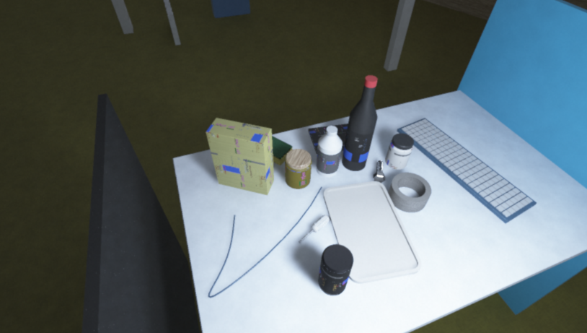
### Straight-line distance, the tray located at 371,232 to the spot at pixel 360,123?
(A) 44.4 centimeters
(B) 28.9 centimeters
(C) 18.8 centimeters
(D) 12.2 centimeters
B

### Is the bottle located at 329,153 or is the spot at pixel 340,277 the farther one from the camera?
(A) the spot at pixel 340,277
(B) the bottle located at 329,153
B

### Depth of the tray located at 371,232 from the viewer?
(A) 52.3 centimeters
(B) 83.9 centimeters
B

